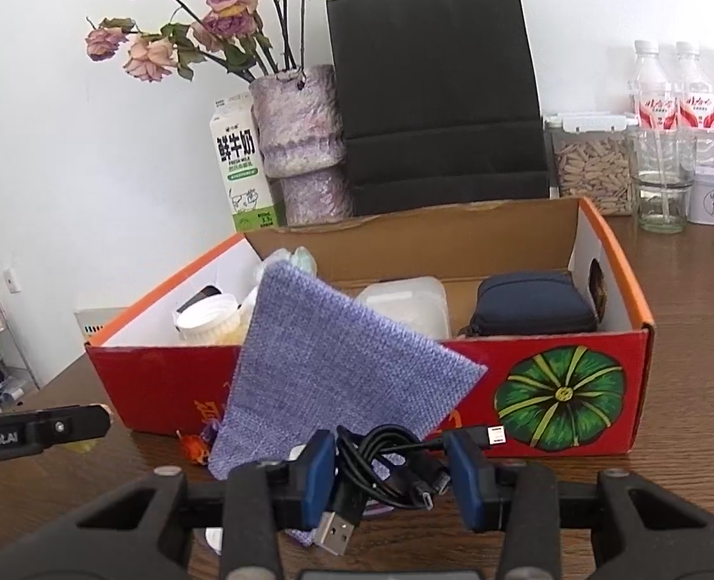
Q: Compute the depth of pixel (620,175) in camera coordinates.
Options: 13.7 inches | 19.3 inches
A: 19.3 inches
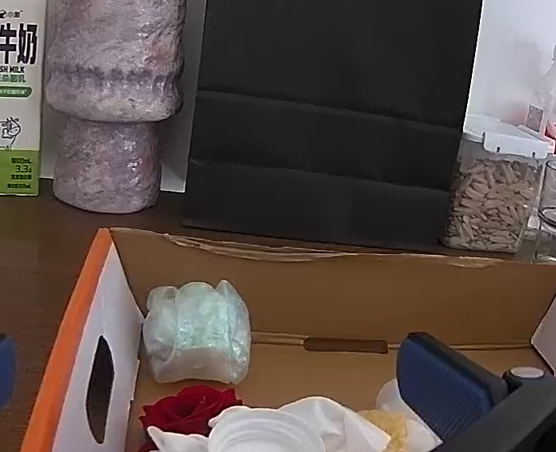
Q: Compute the depth of pixel (487,211) in camera coordinates.
Options: 6.7 inches | 10.1 inches | 15.3 inches | 23.3 inches
A: 23.3 inches
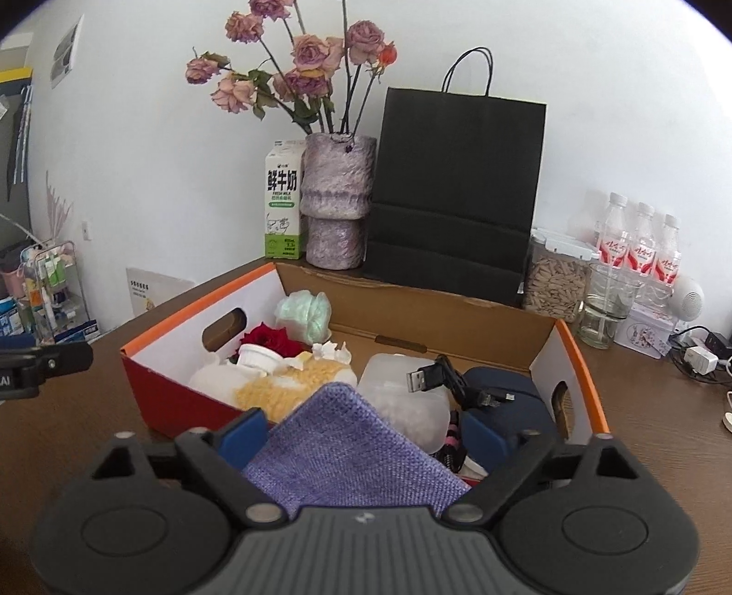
Q: Compute the depth of pixel (194,388) in camera coordinates.
Options: 15.3 inches | 8.5 inches | 4.7 inches
A: 8.5 inches
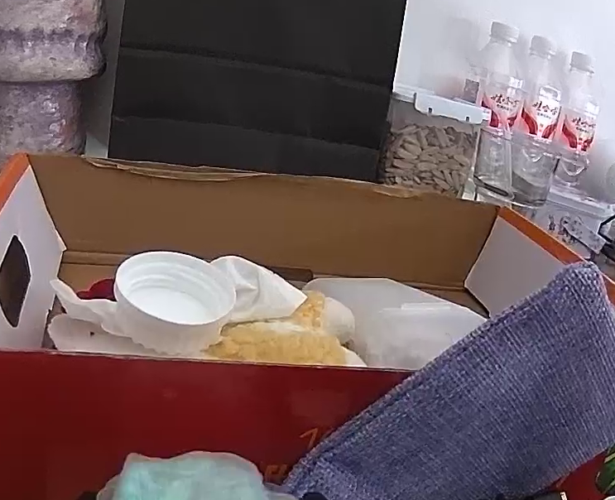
Q: Compute the depth of pixel (85,338) in camera coordinates.
Options: 12.6 inches | 7.9 inches | 5.0 inches
A: 7.9 inches
